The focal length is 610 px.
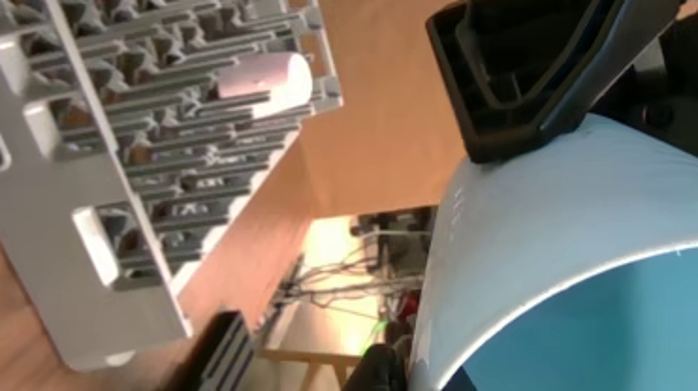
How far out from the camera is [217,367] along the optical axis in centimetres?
62.1

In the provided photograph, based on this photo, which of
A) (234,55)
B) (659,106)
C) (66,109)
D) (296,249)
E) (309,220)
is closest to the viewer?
(659,106)

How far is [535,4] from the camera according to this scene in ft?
0.516

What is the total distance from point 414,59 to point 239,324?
44.7 centimetres

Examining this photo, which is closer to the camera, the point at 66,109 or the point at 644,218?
the point at 644,218

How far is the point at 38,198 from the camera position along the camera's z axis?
15.68 inches

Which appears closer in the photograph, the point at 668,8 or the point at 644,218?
the point at 644,218

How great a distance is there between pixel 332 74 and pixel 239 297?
0.320m

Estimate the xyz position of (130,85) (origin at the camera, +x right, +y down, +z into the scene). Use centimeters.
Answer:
(-19.1, -9.8, 55.4)

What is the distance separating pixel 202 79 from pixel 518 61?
486 mm

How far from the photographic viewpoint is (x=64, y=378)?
1.517 ft

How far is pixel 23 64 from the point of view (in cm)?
36.7

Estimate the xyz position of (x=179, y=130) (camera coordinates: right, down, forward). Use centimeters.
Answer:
(-16.5, -6.5, 61.7)

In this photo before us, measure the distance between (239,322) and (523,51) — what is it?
58.3 cm

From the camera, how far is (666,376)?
0.408 ft

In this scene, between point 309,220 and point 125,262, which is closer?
point 125,262

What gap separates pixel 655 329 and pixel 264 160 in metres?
0.557

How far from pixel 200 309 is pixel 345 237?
2.185 metres

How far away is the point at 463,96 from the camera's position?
0.135 meters

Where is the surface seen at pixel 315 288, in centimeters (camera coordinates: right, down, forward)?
(-14.8, 42.7, 288.3)

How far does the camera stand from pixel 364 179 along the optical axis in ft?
3.252

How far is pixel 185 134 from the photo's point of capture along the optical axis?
61.0cm

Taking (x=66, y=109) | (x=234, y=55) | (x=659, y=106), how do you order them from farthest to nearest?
(x=234, y=55) → (x=66, y=109) → (x=659, y=106)
